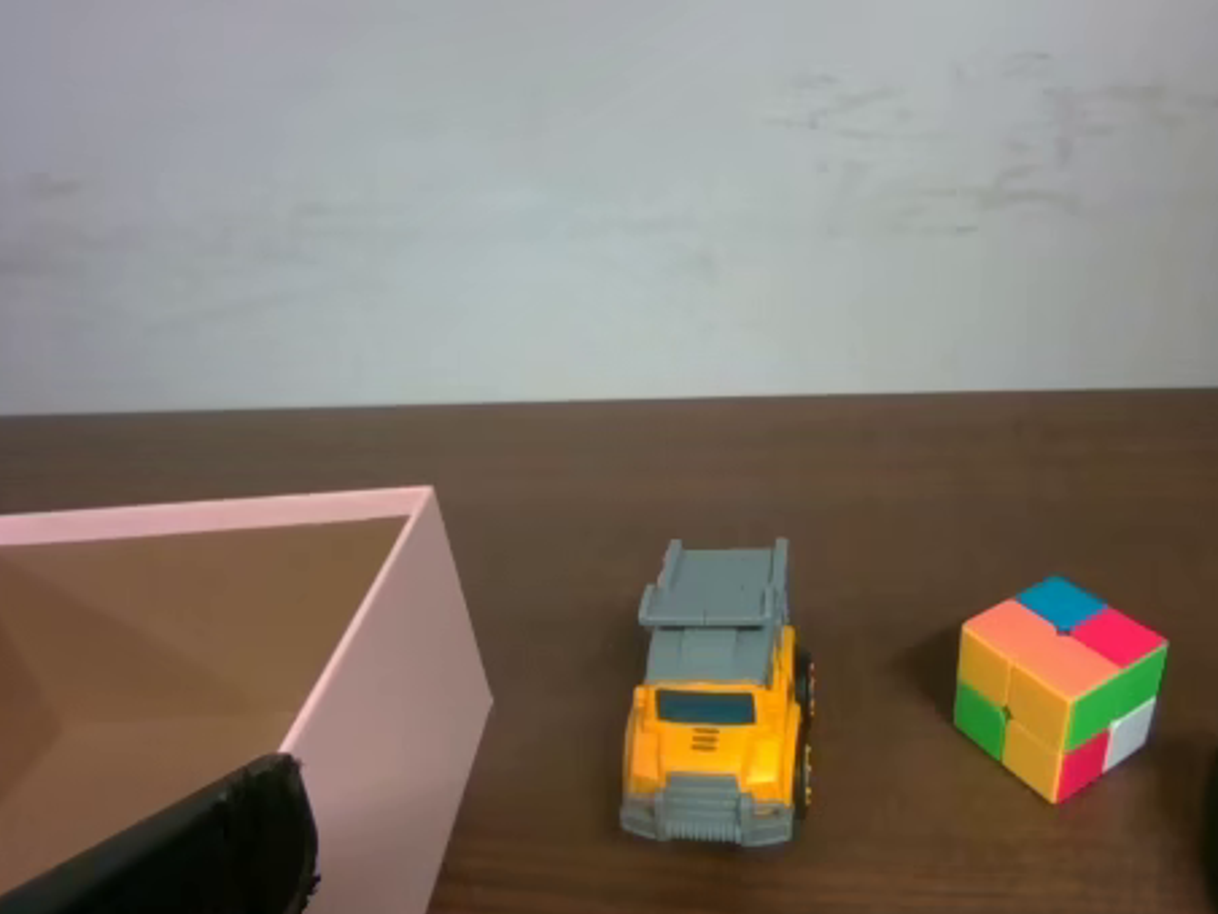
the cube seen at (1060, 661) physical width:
0.077 m.
